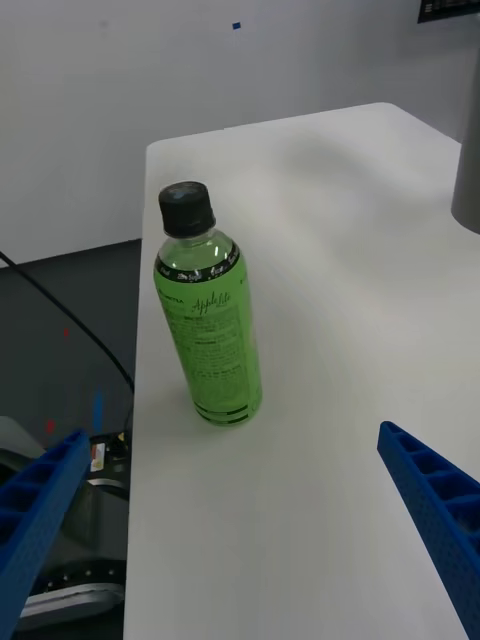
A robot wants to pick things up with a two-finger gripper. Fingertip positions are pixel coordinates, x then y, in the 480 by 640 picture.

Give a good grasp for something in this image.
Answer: [[135, 262], [249, 223]]

